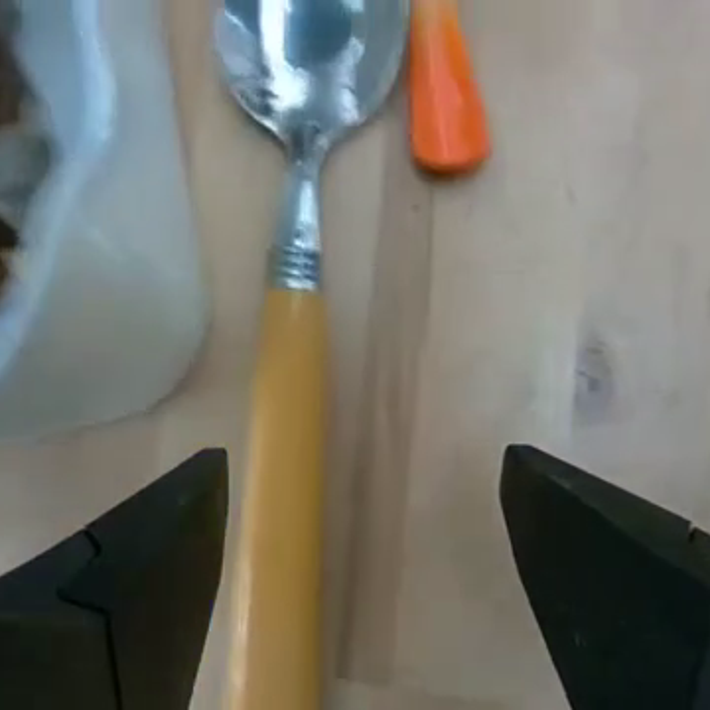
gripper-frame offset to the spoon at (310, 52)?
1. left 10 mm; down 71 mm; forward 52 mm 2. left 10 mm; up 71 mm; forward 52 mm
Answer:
2.
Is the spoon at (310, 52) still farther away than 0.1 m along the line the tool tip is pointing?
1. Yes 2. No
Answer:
2.
